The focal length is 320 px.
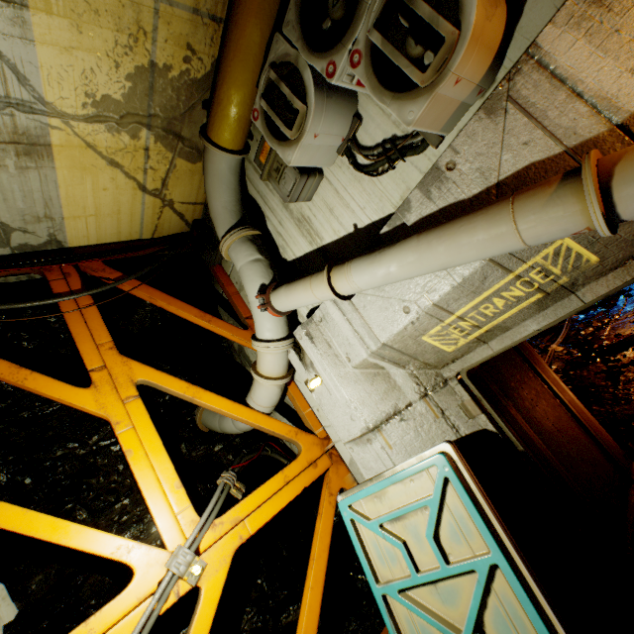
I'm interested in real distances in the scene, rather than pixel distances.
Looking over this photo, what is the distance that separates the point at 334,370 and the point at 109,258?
3.97 m

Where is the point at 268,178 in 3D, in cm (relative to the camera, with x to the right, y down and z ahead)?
(-58, -167, 384)

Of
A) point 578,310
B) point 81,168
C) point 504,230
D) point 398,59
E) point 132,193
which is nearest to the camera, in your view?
point 504,230

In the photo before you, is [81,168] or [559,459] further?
[81,168]

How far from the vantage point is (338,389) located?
3.98m

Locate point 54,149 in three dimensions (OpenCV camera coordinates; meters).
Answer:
(-3.08, -1.97, 3.72)

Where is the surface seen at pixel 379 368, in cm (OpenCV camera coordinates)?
(75, 61, 379)

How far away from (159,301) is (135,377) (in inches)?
52.6

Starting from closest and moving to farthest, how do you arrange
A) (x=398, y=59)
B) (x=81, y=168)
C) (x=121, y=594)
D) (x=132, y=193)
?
(x=398, y=59) → (x=121, y=594) → (x=81, y=168) → (x=132, y=193)

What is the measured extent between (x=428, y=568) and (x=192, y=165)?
6.00 meters

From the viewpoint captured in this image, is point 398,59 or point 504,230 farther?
point 398,59

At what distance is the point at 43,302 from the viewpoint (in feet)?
13.9

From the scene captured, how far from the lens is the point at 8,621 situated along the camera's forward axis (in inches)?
152

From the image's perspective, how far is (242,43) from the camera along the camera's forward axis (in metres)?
3.18

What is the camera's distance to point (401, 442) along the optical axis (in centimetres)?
368

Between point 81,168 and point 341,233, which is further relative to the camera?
point 81,168

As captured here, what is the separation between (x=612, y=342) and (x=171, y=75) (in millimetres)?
11209

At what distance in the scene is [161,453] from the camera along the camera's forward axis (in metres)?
3.99

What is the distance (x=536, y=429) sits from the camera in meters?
3.71

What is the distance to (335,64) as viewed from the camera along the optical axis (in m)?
2.54

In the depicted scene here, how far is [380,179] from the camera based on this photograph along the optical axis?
3.22 metres

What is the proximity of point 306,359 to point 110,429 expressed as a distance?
3625 millimetres

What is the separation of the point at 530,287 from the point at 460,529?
7.54 feet
